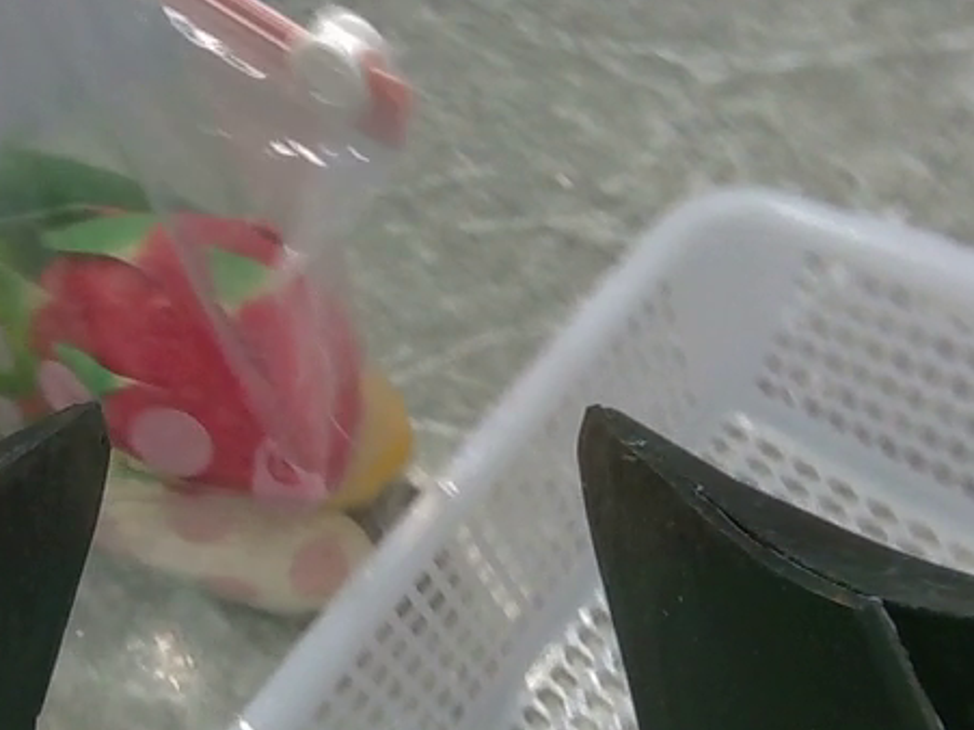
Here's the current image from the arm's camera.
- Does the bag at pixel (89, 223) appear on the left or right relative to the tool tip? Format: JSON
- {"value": "left"}
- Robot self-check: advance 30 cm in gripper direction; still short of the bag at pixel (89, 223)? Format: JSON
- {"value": false}
